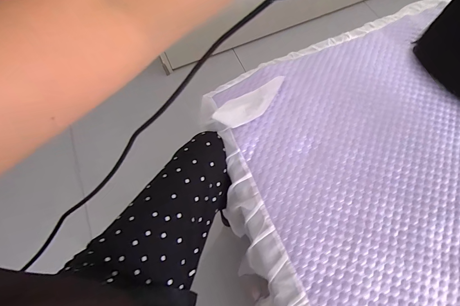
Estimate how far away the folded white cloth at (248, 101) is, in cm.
69.2
